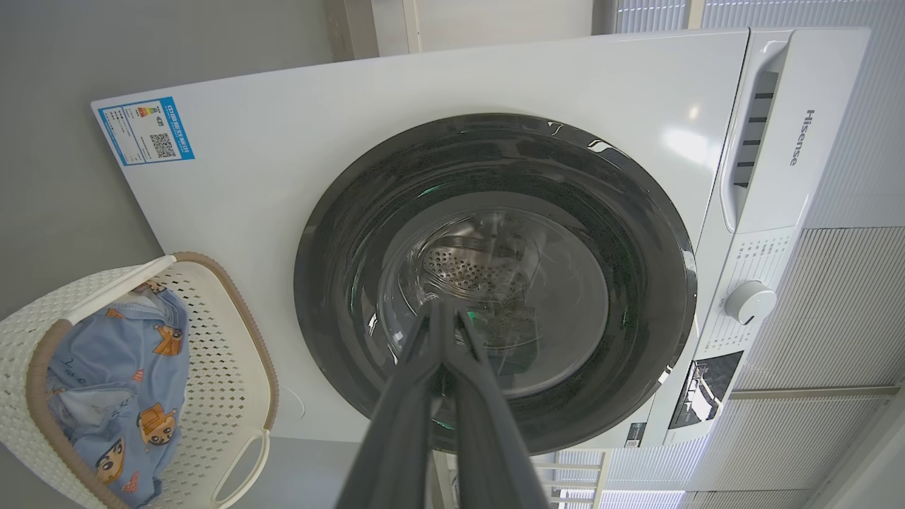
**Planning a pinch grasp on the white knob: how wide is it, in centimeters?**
4.8

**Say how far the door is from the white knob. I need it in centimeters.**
46.5

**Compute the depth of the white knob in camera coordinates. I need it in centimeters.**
38.9

